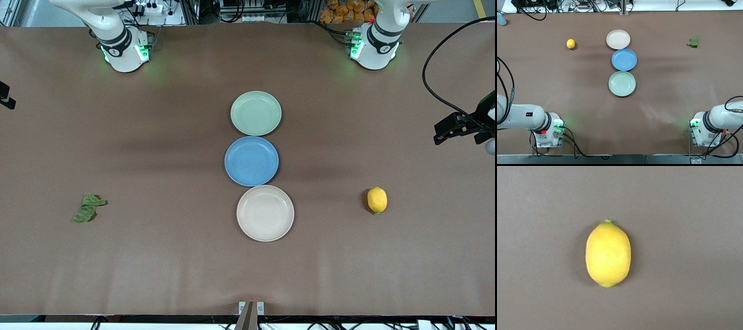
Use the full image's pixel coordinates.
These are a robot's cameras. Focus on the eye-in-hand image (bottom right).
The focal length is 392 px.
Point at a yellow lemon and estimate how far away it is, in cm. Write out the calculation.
Location: (607, 253)
Edges: (608, 219), (608, 287)
Size in pixels = 287 − 219 = 68 px
True size ≈ 9.3 cm
Distance from the camera = focal length × true size ÷ size in pixels = 392 × 9.3 ÷ 68 = 53.6 cm
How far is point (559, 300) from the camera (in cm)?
58.1
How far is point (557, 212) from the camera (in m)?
0.566
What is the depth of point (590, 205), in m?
0.565
